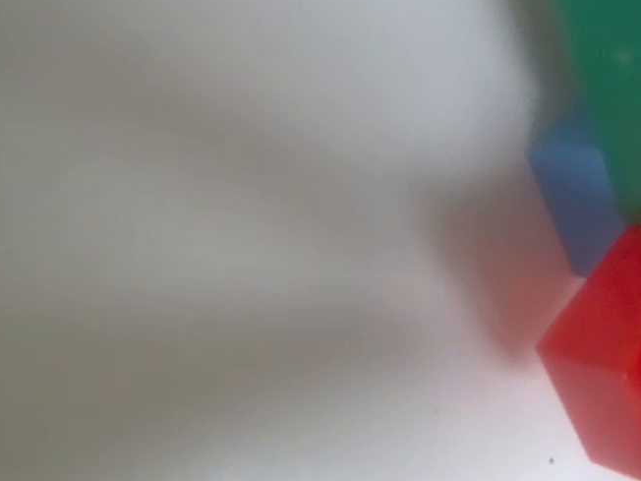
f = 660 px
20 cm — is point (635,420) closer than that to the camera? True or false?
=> True
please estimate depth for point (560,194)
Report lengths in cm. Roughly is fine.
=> 13 cm or so.
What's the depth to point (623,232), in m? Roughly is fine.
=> Point (623,232) sits about 0.12 m away.
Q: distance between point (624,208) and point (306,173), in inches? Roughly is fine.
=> 2 in
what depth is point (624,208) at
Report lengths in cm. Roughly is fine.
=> 12 cm or so.
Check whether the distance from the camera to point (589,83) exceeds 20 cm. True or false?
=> False
